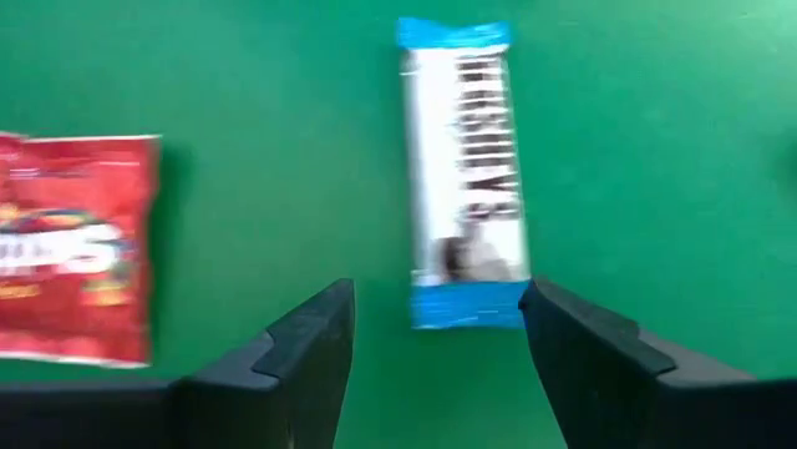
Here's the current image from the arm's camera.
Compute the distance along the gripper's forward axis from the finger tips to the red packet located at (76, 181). 2.7 cm
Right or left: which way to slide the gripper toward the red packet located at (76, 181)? left
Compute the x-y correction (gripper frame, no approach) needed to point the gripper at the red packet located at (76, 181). left: 11.4 cm, up: 2.4 cm
